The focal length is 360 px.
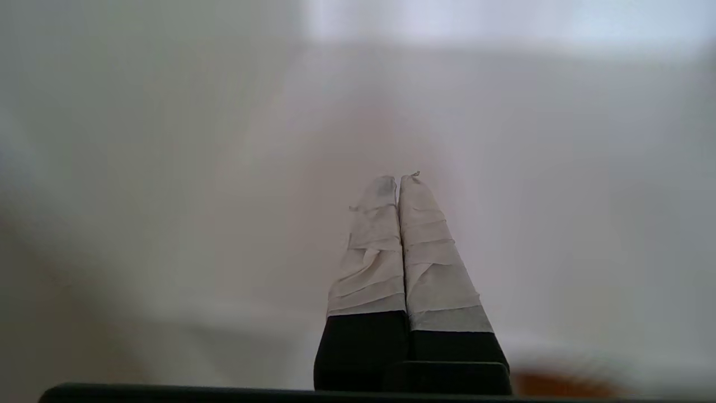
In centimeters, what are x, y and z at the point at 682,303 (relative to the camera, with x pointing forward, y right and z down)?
(22.5, 20.2, 6.1)

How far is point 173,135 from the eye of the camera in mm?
227

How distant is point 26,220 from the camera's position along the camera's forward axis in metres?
0.163

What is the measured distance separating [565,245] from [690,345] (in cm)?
8.4

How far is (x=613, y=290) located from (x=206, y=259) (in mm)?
270

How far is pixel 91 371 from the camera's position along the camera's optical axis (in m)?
0.200

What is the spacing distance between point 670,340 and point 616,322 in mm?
29

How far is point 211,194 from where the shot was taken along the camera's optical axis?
260mm

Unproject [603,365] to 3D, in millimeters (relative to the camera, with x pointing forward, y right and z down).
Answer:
(206, 141, 91)

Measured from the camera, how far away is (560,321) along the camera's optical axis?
22.2 centimetres

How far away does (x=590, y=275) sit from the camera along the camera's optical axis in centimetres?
24.0

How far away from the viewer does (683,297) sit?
22.7cm

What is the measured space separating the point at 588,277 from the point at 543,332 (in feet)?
0.177

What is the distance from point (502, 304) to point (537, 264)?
1.65 inches

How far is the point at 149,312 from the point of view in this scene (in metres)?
0.231

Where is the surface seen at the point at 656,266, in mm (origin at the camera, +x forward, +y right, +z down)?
(241, 200, 40)

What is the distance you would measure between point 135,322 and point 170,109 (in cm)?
13.3

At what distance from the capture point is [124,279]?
8.55 inches
